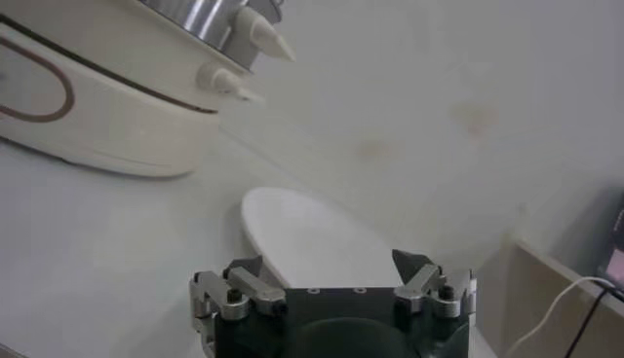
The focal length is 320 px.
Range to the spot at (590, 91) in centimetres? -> Looks like 68.1 centimetres.
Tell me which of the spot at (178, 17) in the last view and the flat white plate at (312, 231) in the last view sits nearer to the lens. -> The nearer one is the spot at (178, 17) in the last view.
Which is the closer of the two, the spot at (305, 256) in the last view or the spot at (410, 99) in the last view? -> Looks like the spot at (305, 256) in the last view.
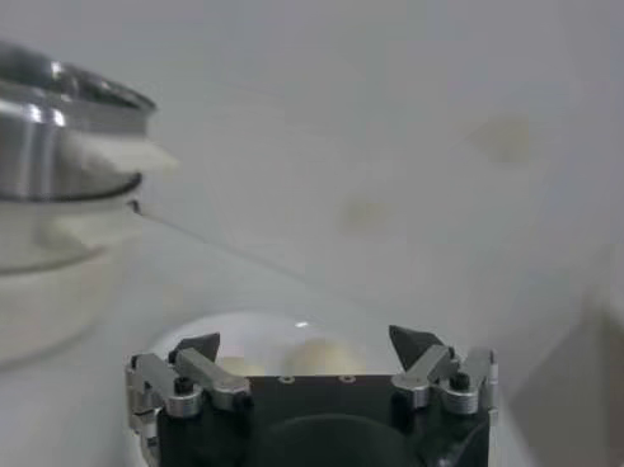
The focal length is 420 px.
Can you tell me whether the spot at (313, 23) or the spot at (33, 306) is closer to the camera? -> It looks like the spot at (33, 306) is nearer.
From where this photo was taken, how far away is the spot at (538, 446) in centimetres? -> Roughly 65.3 centimetres.
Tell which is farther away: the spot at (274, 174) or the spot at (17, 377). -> That would be the spot at (274, 174).
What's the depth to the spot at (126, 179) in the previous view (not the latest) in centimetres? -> I'd say 31.1 centimetres.
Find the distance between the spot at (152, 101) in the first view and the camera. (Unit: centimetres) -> Its depth is about 28.0 centimetres.
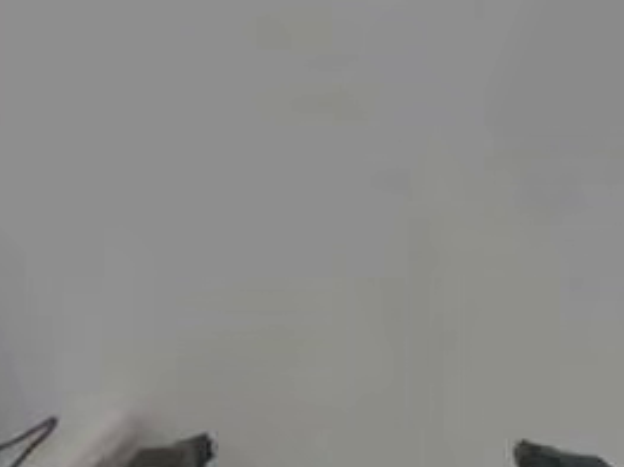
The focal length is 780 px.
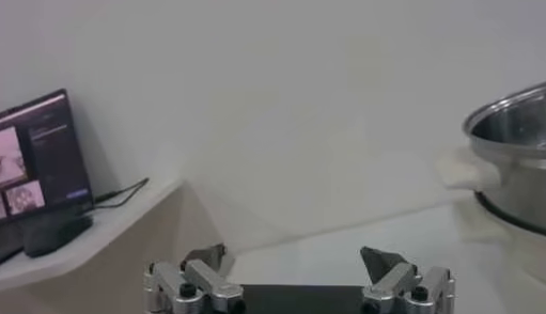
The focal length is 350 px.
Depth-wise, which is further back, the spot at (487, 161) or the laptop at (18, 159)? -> I'd go with the laptop at (18, 159).
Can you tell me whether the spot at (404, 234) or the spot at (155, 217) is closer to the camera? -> the spot at (404, 234)
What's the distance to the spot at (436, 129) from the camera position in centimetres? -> Estimated at 65.3 centimetres.
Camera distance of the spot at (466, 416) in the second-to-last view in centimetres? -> Close to 68.1 centimetres.
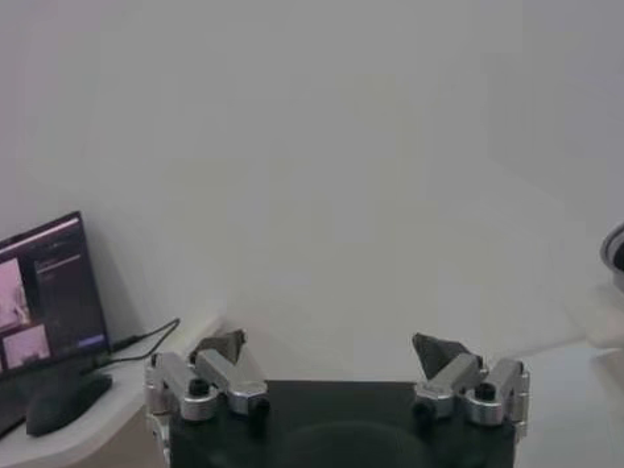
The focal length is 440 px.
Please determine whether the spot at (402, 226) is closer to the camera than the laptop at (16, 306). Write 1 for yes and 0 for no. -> 1
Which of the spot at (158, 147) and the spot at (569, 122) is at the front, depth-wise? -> the spot at (569, 122)
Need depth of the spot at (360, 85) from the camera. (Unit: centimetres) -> 64.4 centimetres or so.
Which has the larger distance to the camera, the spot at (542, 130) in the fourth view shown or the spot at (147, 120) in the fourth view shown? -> The spot at (147, 120) in the fourth view shown is further.
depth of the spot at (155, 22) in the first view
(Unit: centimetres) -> Roughly 24.5 centimetres from the viewpoint.
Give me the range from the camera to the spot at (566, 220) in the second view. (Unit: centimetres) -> Looks like 60.9 centimetres.
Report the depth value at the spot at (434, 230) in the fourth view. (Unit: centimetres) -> About 60.7 centimetres from the camera.
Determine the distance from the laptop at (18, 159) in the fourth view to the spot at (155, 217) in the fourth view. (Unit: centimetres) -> roughly 34.1 centimetres
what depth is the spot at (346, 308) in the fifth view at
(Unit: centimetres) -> Around 70.0 centimetres.
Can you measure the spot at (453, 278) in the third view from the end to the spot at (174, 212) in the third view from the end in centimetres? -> Roughly 25.6 centimetres.
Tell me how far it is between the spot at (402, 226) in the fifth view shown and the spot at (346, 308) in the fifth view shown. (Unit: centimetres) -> Best guess: 15.8 centimetres.
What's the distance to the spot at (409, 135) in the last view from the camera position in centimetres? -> Around 64.1 centimetres.
